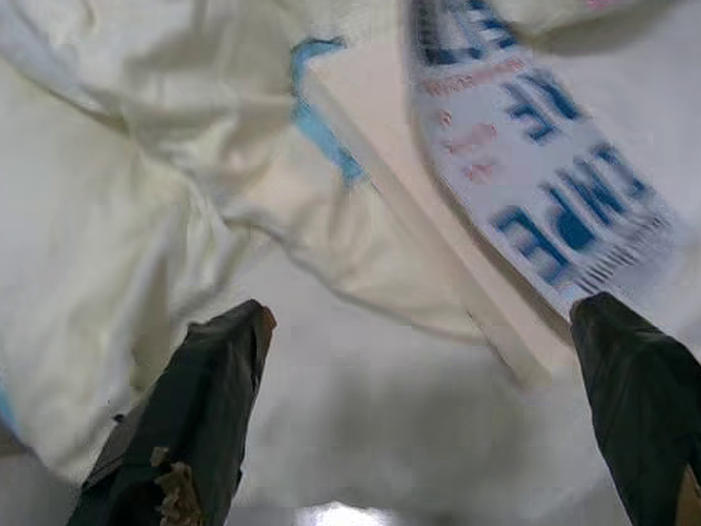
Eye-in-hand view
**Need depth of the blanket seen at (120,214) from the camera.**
24 cm

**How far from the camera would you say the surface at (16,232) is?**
23 cm

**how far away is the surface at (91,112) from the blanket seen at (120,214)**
5 cm

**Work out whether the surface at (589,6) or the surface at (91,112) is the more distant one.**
the surface at (589,6)

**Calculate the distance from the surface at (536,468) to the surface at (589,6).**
27 cm

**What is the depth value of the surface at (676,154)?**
30 cm

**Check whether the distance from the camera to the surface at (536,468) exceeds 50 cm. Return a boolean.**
false

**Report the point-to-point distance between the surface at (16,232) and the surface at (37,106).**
6 cm

